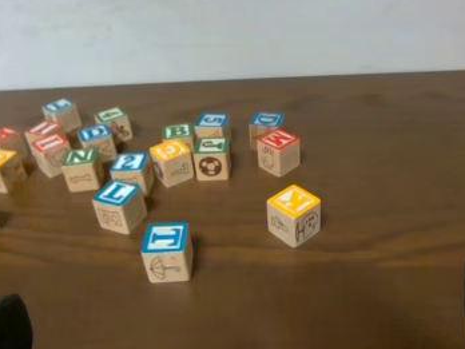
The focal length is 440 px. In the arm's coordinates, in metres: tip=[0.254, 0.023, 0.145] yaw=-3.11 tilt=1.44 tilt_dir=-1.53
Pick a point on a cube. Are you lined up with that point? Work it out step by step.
Cube: pixel (119, 199)
Going straight down, the gripper lands: below the picture
Gap right in the picture ≈ -0.106 m
Gap up in the picture ≈ 0.219 m
Picture right, in the arm's axes = (cos(yaw), sin(yaw)) = (cos(-3.11), sin(-3.11)) = (-1.000, -0.032)
Picture up, in the arm's axes = (-sin(yaw), cos(yaw)) = (0.032, -1.000)
Move = gap right × picture right + gap up × picture up = -0.106 × (-1.000, -0.032) + 0.219 × (0.032, -1.000) = (0.113, -0.216) m
New position = tip + move = (0.254, 0.023) + (0.113, -0.216) = (0.367, -0.193) m
Distance to move = √(0.113² + (-0.216)²) = 0.244 m
Lined up (within 0.02 m)? 0.244 ≥ 0.02, so no
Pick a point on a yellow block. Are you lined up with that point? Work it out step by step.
Yellow block: pixel (294, 199)
Going straight down, the gripper lands: below the picture
Gap right in the picture ≈ 0.032 m
Gap up in the picture ≈ 0.207 m
Picture right, in the arm's axes = (cos(yaw), sin(yaw)) = (cos(-3.11), sin(-3.11)) = (-1.000, -0.032)
Picture up, in the arm's axes = (-sin(yaw), cos(yaw)) = (0.032, -1.000)
Move = gap right × picture right + gap up × picture up = 0.032 × (-1.000, -0.032) + 0.207 × (0.032, -1.000) = (-0.025, -0.208) m
New position = tip + move = (0.254, 0.023) + (-0.025, -0.208) = (0.229, -0.185) m
Distance to move = √((-0.025)² + (-0.208)²) = 0.209 m
Lined up (within 0.02 m)? 0.209 ≥ 0.02, so no
